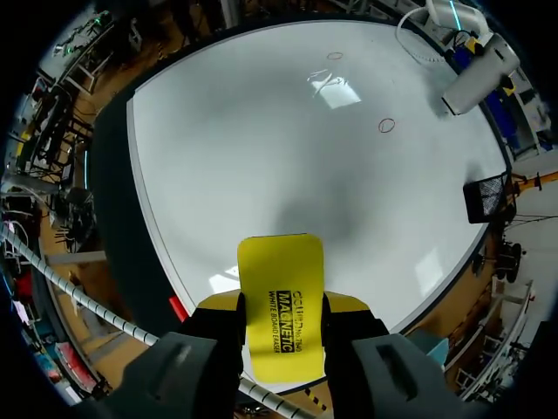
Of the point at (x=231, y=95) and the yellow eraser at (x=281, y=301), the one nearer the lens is the yellow eraser at (x=281, y=301).
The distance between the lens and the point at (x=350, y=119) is 21.2 centimeters.
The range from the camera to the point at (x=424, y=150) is 21.2 centimeters.
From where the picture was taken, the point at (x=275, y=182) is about 20.2 centimeters away.
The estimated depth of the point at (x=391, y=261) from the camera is 19.7 centimeters.
